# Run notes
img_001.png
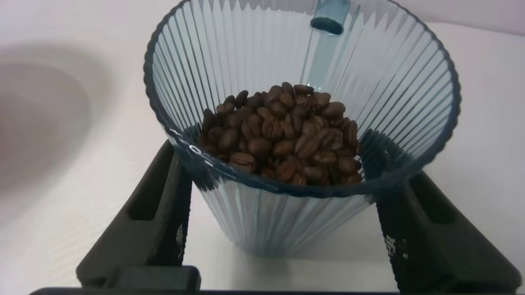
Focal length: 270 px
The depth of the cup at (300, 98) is 5.1 in.
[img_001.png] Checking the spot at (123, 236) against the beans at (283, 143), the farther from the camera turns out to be the beans at (283, 143).
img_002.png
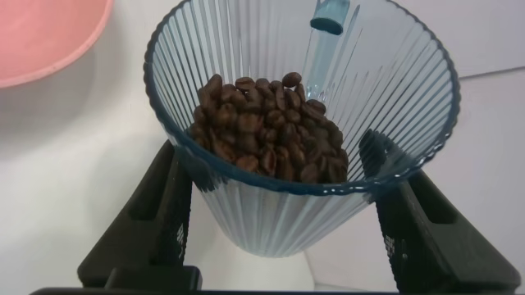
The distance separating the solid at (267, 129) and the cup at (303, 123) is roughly 0.7 in.
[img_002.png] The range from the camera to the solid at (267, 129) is 4.6 in.
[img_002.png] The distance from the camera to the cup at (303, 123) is 4.9 in.
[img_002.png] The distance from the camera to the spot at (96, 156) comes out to 7.2 in.
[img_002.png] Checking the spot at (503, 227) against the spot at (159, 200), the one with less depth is the spot at (159, 200).
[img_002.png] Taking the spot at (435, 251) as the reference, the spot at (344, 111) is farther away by 2.5 in.
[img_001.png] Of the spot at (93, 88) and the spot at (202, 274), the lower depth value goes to the spot at (202, 274).
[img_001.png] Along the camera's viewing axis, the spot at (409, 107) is 3.9 in out.
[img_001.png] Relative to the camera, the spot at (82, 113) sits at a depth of 7.5 in.
